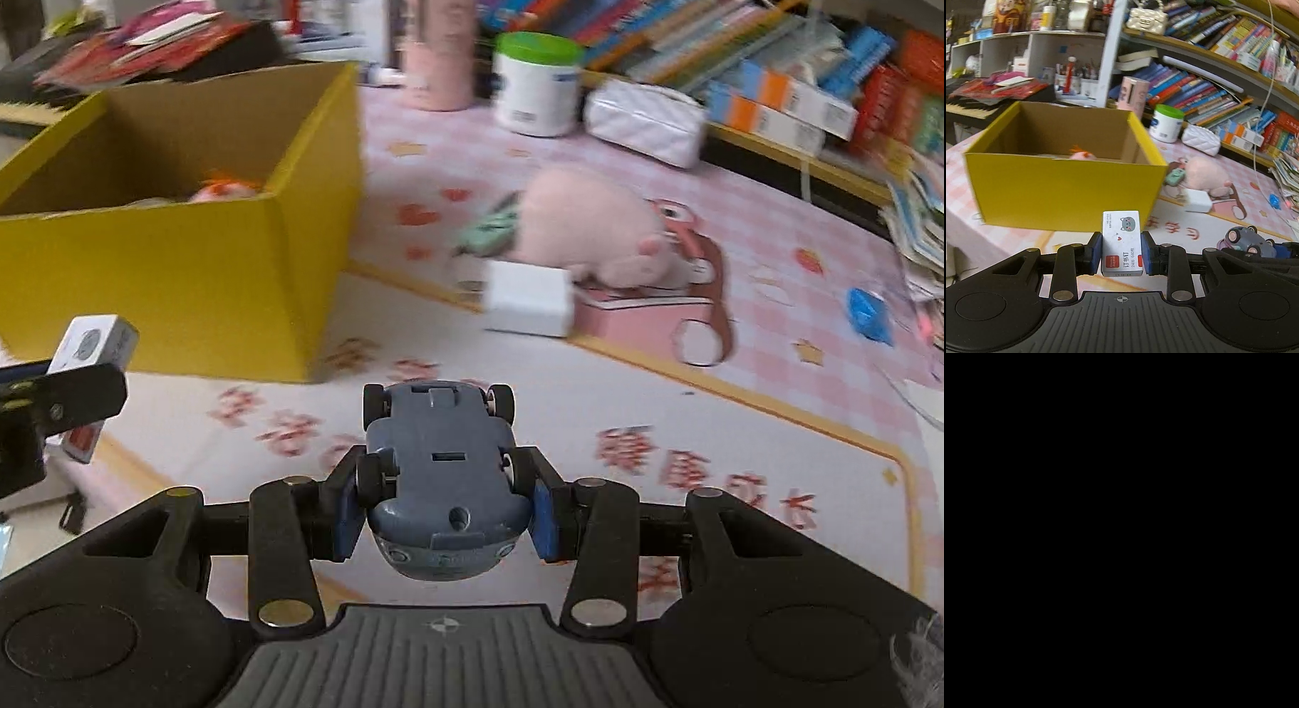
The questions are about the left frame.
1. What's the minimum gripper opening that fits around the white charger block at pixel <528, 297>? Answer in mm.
57 millimeters
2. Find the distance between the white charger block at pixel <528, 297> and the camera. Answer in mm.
314 millimeters
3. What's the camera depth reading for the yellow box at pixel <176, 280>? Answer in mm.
239 millimeters
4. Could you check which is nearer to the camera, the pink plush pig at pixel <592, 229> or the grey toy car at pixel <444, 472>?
The grey toy car
